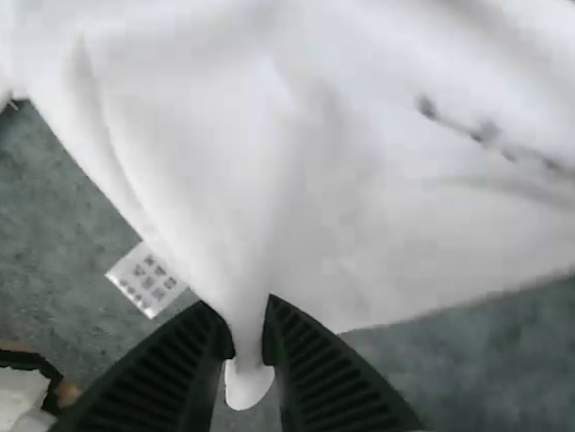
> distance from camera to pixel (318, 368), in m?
0.099m
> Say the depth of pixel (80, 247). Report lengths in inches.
7.2in
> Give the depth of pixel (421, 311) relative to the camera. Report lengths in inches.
6.8in
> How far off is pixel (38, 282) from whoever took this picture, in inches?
7.8in
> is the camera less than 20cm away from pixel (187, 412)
yes
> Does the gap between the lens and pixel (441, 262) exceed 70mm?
yes
